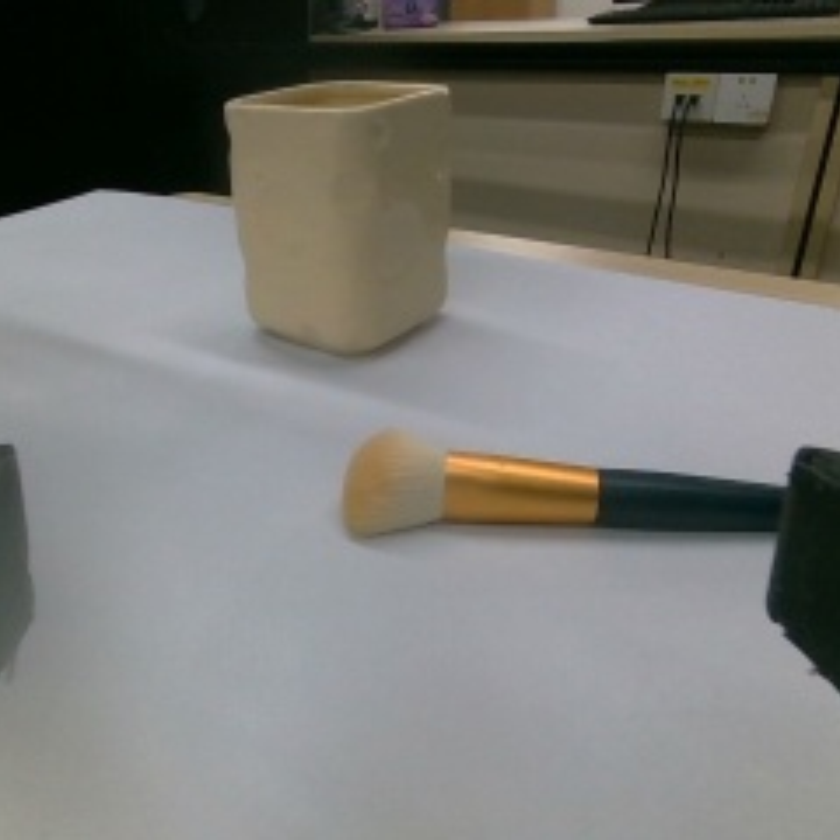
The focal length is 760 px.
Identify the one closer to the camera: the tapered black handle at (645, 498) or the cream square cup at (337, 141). the tapered black handle
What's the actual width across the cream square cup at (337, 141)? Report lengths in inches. 3.7 in
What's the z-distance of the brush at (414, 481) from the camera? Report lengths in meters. 0.230 m
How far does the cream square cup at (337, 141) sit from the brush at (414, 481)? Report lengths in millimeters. 146 mm
